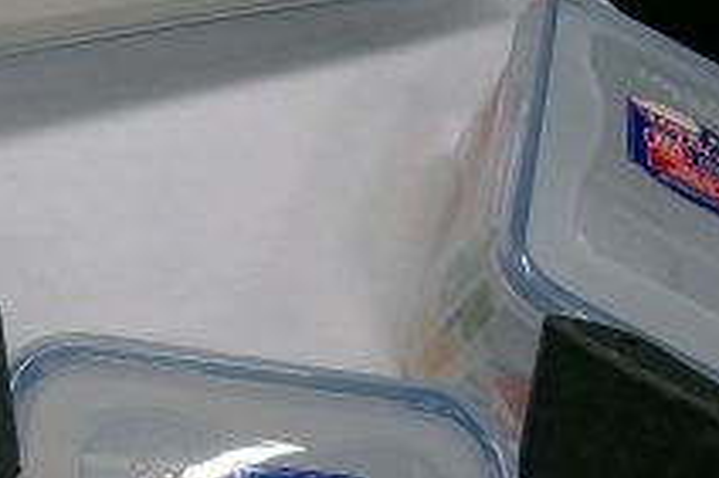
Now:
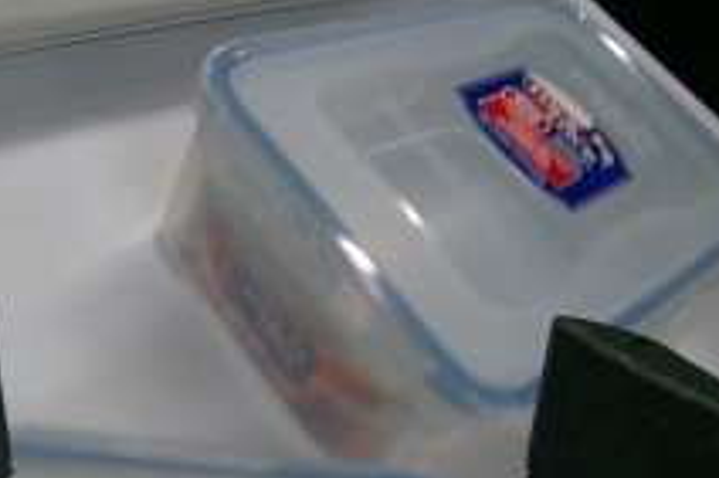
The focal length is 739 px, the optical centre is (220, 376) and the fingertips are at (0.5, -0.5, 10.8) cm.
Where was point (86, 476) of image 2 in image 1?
[148, 375]
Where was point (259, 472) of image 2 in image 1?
[302, 379]
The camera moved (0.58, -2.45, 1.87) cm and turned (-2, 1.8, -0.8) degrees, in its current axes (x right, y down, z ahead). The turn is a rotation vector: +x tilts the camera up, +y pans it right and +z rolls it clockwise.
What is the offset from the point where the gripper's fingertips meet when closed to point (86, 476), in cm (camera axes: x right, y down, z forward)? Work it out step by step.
Same point in image 1: (148, 375)
Lens distortion: small
Without the rotation = (148, 375) rotated by (2, -1.8, 0.8) degrees = (125, 348)
Shift in y = 348 - 476 = -128 px
Pixels from centre = 348 - 376 = -28 px
Depth = (focal length * move down - pixels from centre * move ahead) / shift = (739 * (-2.45) - (-28) * 1.87) / (-128) = (-1810.55 - (-52.36)) / (-128) = -1758.19 / (-128) = 13.7 cm
Right of the camera = (x - centre x) * depth / focal length = (86 - 220) * 13.7 / 739 = -2.5 cm
Down from the camera = (y - centre y) * depth / focal length = (476 - 376) * 13.7 / 739 = 1.9 cm
From the fingertips = (right, down, depth) - fingertips = (-2.5, 1.9, 13.7) - (0.5, -0.5, 10.8) = (-3.0, 2.4, 2.9) cm
Would closing now pinch that exact spot? no
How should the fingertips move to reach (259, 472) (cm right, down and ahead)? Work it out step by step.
Same point in image 1: (302, 379)
Lens distortion: small
Without the rotation = (302, 379) rotated by (2, -1.8, 0.8) degrees = (279, 354)
Shift in y = 354 - 472 = -118 px
Pixels from centre = 354 - 376 = -22 px
Depth = (focal length * move down - pixels from centre * move ahead) / shift = (739 * (-2.45) - (-22) * 1.87) / (-118) = (-1810.55 - (-41.14)) / (-118) = -1769.41 / (-118) = 15.0 cm
Right of the camera = (x - centre x) * depth / focal length = (259 - 220) * 15.0 / 739 = 0.8 cm
Down from the camera = (y - centre y) * depth / focal length = (472 - 376) * 15.0 / 739 = 1.9 cm
From the fingertips = (right, down, depth) - fingertips = (0.8, 1.9, 15.0) - (0.5, -0.5, 10.8) = (0.3, 2.4, 4.2) cm
Would closing now pinch that exact spot? no
